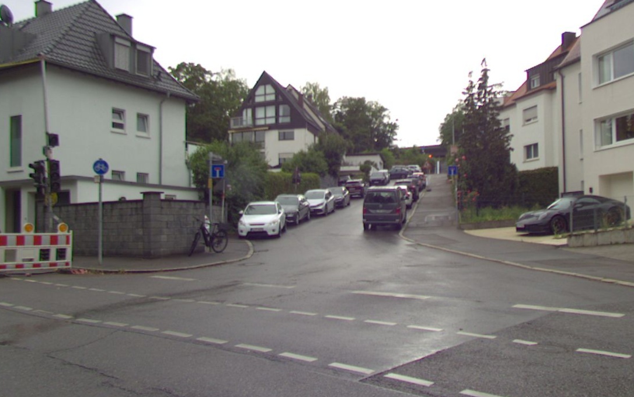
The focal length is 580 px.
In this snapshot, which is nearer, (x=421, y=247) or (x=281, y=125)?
(x=421, y=247)

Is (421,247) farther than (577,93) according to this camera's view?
No

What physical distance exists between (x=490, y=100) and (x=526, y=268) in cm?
2031

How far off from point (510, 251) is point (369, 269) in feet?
18.4

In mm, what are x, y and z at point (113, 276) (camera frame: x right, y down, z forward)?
(-5151, 1916, 15112)

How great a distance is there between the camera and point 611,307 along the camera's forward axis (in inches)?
310

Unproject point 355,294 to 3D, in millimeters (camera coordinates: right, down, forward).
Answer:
(669, 1623, 10098)

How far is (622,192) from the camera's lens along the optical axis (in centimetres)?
2658

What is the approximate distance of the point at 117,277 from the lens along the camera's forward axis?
1473cm

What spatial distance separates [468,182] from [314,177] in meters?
17.3

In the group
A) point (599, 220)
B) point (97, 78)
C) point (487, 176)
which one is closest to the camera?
point (599, 220)

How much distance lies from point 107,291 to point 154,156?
1867 centimetres

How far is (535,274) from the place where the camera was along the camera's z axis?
12.1 meters

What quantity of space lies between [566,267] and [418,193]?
33.2 m

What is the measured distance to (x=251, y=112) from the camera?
7106cm

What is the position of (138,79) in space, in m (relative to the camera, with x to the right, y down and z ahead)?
(-8.63, -5.61, 28.89)

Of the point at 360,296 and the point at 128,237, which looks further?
the point at 128,237

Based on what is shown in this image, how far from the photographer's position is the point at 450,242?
21.5 m

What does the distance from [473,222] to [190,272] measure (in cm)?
1553

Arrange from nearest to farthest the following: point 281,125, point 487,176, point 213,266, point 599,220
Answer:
point 213,266, point 599,220, point 487,176, point 281,125

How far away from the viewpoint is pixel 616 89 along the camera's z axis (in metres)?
26.1

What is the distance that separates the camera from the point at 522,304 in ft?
27.4

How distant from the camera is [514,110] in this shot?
158 ft
